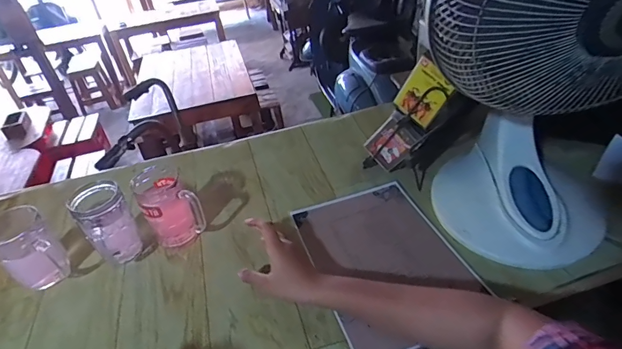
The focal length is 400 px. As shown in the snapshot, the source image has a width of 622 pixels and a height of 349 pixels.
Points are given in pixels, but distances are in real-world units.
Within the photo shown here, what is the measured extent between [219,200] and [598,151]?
759mm

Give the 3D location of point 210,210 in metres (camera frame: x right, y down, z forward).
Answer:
(-0.189, 0.068, 0.756)

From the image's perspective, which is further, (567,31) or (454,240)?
(454,240)

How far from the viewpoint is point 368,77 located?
2504mm

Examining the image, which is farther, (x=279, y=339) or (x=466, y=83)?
(x=279, y=339)

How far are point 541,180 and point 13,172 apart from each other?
9.021ft

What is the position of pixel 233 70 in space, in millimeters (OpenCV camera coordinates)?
(-533, -717, 2760)

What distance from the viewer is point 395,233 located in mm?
662

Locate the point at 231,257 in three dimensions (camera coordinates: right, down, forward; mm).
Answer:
(-128, 135, 649)

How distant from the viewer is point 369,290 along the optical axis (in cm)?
49.1

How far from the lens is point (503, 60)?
410 mm

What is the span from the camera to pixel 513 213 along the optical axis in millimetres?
609

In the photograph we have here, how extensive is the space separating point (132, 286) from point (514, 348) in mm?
532

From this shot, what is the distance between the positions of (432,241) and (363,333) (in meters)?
0.20

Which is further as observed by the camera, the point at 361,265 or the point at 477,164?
the point at 477,164

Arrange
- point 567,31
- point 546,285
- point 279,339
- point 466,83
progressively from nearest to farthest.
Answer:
1. point 567,31
2. point 466,83
3. point 279,339
4. point 546,285

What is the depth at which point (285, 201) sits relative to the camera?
2.456 ft

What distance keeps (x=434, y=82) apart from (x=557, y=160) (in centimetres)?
33.6

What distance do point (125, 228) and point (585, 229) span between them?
71.5 centimetres

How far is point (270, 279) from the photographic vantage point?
0.54m

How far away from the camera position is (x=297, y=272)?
53.5 cm

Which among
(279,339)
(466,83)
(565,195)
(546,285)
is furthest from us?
(565,195)

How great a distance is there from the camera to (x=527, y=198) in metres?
0.61
